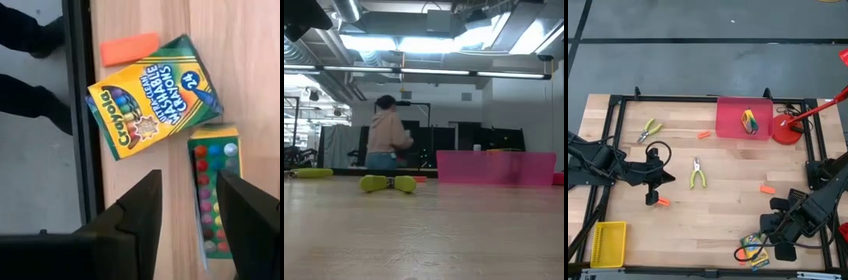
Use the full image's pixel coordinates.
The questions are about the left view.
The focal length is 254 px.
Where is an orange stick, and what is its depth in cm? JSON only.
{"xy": [128, 49], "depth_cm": 23.3}
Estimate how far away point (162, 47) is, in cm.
21.1
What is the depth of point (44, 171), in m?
1.254
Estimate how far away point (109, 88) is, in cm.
22.2
